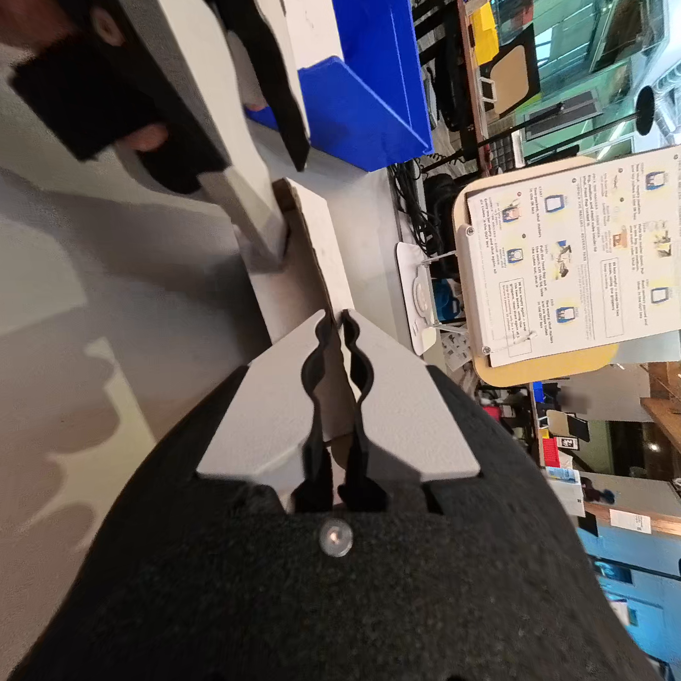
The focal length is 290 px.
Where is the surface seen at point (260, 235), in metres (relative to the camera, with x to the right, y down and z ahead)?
(-0.037, -0.048, 0.132)

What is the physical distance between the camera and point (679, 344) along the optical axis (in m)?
4.77

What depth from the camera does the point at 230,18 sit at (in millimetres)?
110

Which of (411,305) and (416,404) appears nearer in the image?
(416,404)

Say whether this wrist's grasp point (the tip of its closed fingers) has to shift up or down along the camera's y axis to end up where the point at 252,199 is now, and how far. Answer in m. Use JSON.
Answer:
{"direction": "up", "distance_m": 0.041}

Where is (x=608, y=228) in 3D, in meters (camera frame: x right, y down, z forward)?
(0.421, -0.175, 0.448)

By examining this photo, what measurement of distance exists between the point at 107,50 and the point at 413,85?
0.49 metres

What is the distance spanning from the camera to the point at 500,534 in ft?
0.17

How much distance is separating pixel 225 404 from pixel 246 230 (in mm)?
84

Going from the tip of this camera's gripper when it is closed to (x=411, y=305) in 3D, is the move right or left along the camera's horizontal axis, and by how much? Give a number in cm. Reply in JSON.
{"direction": "right", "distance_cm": 14.2}

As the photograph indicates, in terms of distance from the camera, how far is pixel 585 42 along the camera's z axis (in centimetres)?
443.8

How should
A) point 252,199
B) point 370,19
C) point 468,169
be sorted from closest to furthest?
1. point 252,199
2. point 370,19
3. point 468,169

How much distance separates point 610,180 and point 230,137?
0.59m

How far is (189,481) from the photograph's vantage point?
0.204 feet

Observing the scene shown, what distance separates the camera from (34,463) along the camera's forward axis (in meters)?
0.13

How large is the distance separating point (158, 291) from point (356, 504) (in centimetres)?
19.7

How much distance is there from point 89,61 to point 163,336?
0.14 meters

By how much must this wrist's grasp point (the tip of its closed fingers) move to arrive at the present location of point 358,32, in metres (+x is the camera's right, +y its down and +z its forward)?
(0.028, -0.442, 0.271)

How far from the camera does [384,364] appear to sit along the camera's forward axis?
96 mm

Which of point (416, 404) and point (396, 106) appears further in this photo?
point (396, 106)

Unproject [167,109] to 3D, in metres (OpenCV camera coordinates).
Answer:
(-0.048, -0.065, 0.080)

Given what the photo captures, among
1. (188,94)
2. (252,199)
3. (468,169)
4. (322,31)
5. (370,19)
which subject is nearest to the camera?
(188,94)

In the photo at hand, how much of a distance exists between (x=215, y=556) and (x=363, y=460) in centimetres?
4.0

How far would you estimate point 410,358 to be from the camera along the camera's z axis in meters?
0.10

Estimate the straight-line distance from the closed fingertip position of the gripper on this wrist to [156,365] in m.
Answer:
0.12

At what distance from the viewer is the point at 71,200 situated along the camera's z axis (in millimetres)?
155

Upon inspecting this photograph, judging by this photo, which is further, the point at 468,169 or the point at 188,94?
the point at 468,169
